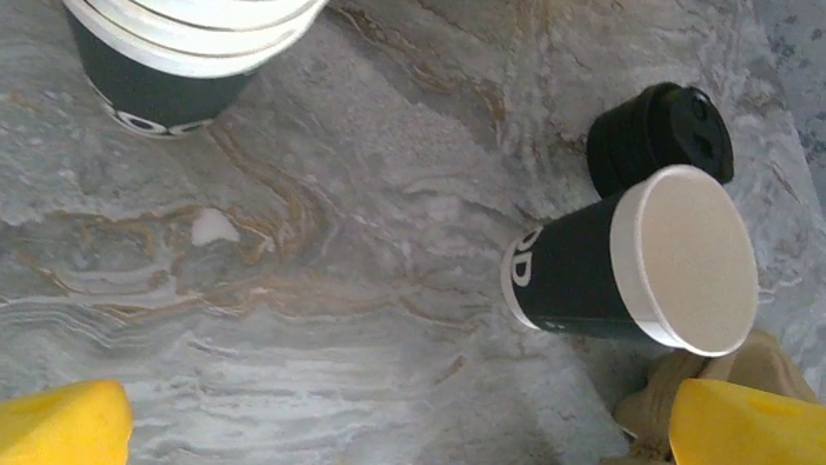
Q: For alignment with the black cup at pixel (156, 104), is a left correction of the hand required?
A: Yep
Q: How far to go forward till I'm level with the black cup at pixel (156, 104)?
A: 128 millimetres
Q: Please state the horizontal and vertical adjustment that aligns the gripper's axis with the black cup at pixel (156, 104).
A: 90 millimetres to the left, 20 millimetres up
